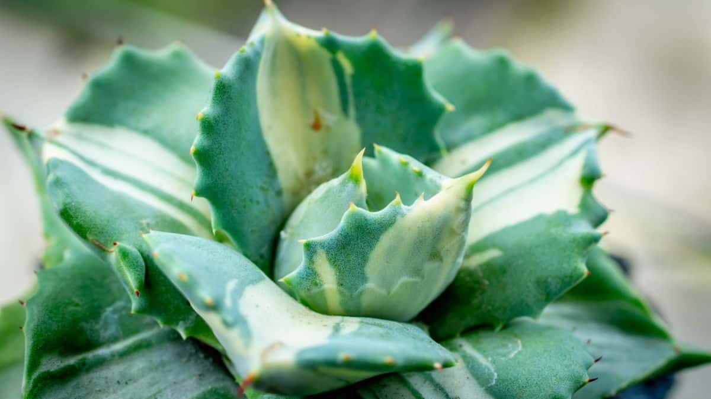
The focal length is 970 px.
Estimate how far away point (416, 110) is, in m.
0.197
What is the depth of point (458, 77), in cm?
21.9
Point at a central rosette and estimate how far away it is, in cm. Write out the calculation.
Location: (377, 239)
Opposite edges: (281, 282), (487, 164)
Apparent size = sqrt((487 - 281)^2 + (282 - 164)^2) = 237 px
Real size ≈ 4.2 cm
Depth = focal length * real size / apparent size = 970 * 4.2 / 237 = 17.2 cm
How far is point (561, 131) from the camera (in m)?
0.206
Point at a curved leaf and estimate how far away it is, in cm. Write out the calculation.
Location: (285, 325)
Opposite edges: (145, 235), (448, 366)
Apparent size = sqrt((448 - 145)^2 + (366 - 235)^2) = 330 px
Real size ≈ 5.2 cm
Depth = focal length * real size / apparent size = 970 * 5.2 / 330 = 15.3 cm
